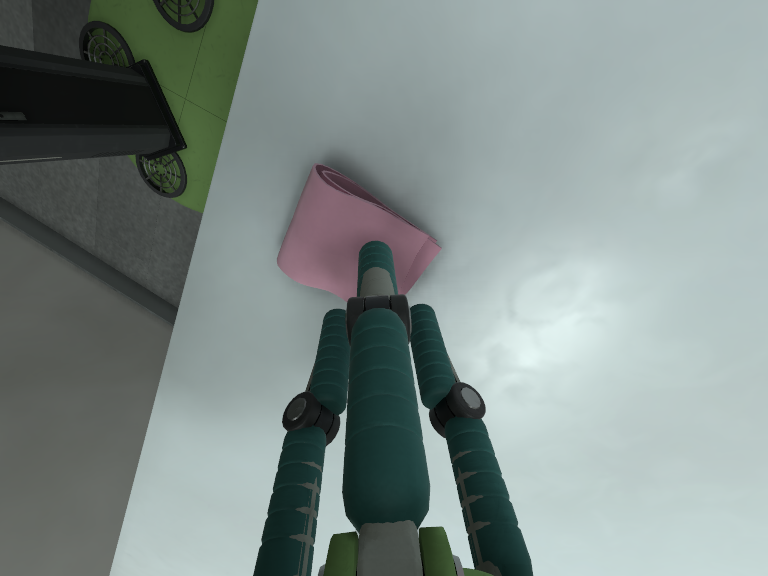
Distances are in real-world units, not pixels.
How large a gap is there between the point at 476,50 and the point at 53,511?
1.22 metres

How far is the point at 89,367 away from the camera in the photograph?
3.312 ft

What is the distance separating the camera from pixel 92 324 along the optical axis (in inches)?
43.63

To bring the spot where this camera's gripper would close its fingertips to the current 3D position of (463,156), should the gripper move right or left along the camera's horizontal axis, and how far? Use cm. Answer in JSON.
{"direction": "right", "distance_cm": 3.7}

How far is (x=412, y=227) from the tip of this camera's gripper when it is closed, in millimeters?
44

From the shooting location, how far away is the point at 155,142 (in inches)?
26.46

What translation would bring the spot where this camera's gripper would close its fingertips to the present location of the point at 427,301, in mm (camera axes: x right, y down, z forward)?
(26, -4, 39)

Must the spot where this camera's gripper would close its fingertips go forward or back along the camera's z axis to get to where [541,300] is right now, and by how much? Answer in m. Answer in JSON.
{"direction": "forward", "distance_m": 0.023}

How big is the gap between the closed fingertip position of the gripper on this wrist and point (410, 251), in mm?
39

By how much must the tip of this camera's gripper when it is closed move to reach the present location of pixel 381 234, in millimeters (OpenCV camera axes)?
(1, -37, 18)

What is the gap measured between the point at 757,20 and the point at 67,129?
30.89 inches

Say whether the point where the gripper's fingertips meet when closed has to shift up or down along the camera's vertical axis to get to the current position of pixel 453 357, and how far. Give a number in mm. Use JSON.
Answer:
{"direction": "down", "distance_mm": 30}

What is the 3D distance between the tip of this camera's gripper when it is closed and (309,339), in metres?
0.09

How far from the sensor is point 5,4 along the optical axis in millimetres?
916

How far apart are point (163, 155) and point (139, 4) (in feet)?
0.90

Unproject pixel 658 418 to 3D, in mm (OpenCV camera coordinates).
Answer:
(149, 71, 169)

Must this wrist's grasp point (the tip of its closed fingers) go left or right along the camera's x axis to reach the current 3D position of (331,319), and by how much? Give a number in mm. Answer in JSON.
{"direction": "left", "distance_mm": 21}

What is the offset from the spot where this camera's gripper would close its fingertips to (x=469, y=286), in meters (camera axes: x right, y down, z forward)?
(0.046, -0.012, 0.029)

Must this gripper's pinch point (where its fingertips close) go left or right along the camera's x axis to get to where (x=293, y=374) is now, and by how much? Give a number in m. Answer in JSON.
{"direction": "left", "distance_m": 0.062}

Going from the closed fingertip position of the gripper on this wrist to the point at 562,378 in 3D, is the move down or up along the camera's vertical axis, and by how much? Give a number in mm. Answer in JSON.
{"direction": "down", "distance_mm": 39}
